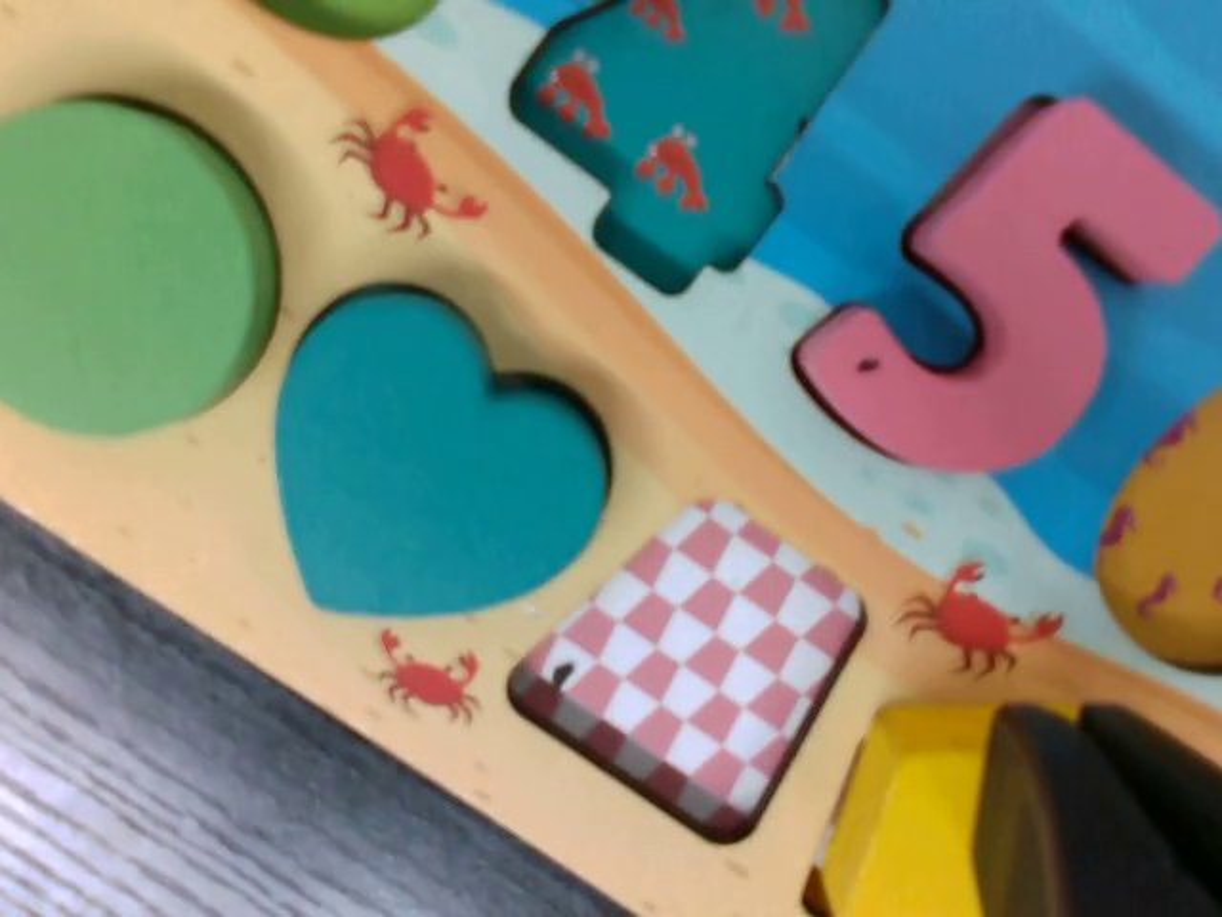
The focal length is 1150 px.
Quick one: is the teal heart seen at (430,465) under 0.015 m wide? Answer yes or no.
Answer:
No
how far away is the green circle seen at (121,260) from the teal heart seen at (430,465)
A rough figure will do. Answer in a sentence.
Answer:
In the real scene, the teal heart seen at (430,465) and the green circle seen at (121,260) are separated by 0.04 m, point to point.
